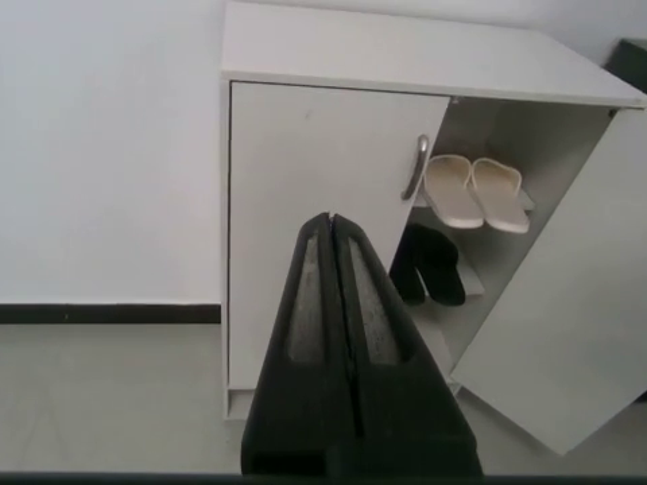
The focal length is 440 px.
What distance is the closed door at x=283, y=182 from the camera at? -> 49.4 centimeters
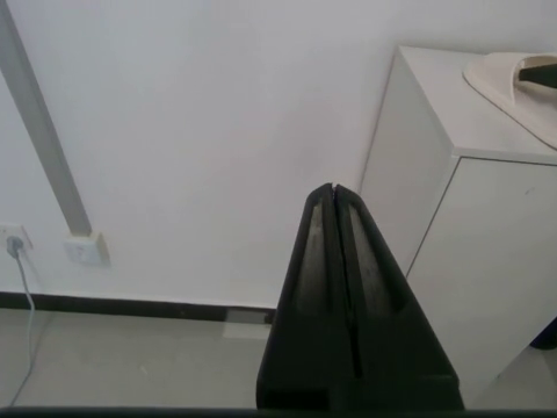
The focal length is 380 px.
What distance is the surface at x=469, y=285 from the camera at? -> 41.1 centimeters
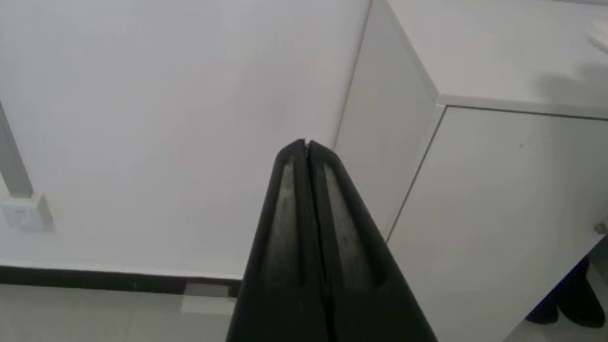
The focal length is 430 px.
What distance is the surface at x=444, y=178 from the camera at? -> 36.8 centimeters
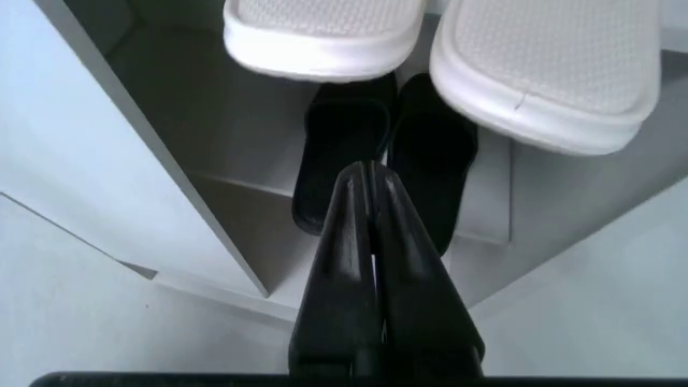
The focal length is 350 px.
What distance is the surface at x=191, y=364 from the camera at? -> 56.4 centimeters
